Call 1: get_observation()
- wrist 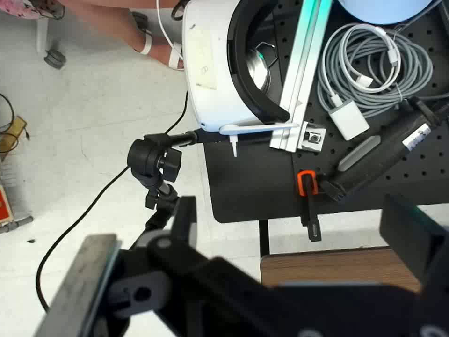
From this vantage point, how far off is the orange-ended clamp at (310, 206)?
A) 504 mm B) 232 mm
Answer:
A)
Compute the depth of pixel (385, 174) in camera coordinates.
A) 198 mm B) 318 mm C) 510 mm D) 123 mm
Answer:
C)
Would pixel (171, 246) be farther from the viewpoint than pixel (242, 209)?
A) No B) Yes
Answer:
A)
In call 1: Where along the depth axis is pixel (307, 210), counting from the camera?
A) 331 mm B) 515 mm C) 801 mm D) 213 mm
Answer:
B)
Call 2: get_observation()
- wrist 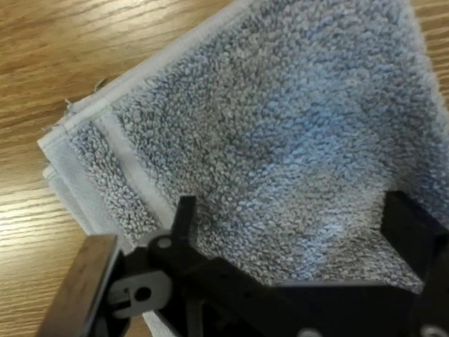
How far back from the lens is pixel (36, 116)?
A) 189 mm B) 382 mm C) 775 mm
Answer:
A)
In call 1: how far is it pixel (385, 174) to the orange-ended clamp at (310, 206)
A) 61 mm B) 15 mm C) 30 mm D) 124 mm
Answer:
D)
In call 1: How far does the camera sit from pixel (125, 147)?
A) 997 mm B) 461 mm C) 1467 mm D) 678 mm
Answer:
C)
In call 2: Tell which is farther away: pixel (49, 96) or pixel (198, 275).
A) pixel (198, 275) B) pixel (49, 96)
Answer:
B)
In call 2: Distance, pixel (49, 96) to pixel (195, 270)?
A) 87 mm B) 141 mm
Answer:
B)
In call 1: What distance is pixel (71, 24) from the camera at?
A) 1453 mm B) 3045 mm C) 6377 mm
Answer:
A)
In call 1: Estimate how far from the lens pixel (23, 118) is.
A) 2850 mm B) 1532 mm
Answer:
B)
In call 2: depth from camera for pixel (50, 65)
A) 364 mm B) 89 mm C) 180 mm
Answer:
C)
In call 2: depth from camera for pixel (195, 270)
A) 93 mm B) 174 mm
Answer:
A)
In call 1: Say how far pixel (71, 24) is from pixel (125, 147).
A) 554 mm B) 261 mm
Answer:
A)
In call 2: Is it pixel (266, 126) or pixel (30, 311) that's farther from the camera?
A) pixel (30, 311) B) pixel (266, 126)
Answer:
A)
